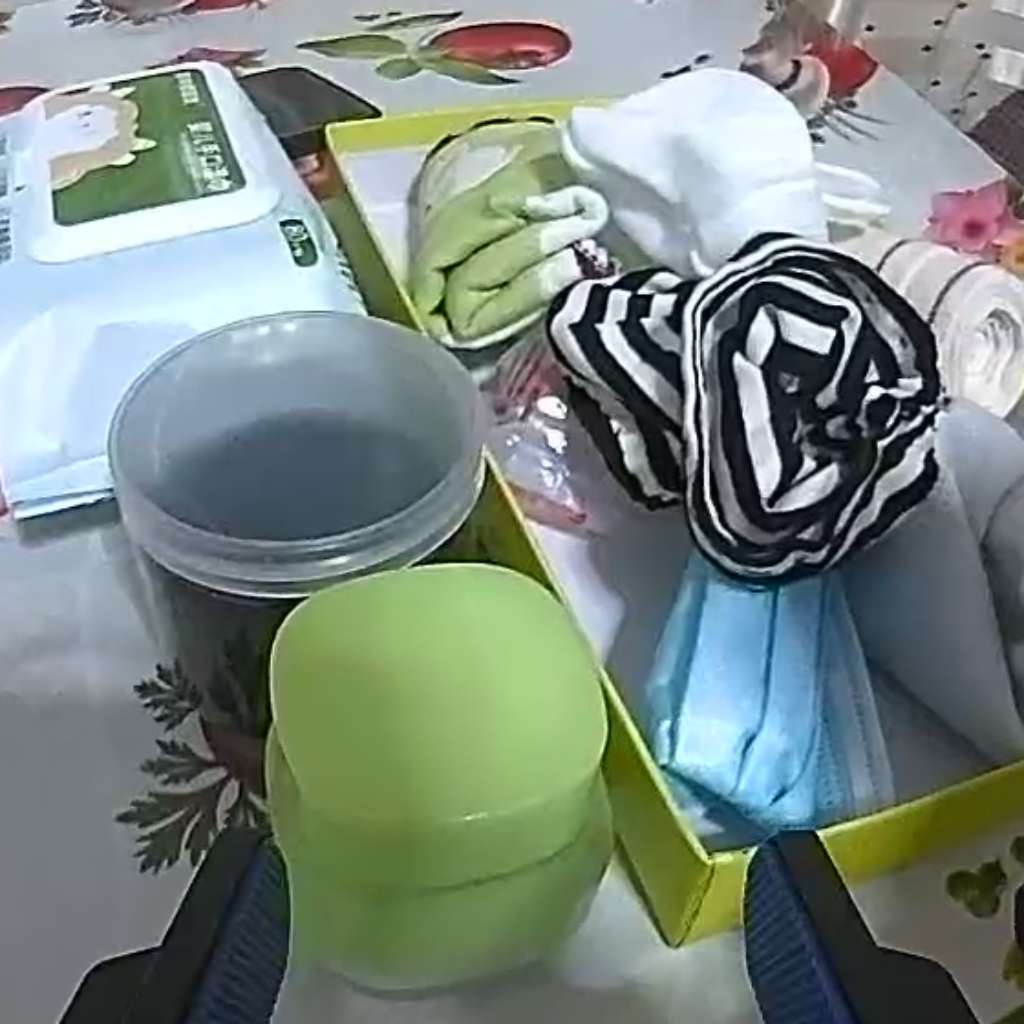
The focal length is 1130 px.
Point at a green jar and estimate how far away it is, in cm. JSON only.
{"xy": [437, 703], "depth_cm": 15.9}
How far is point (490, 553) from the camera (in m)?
0.236
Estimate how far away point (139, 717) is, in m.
0.226
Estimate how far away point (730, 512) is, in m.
0.200
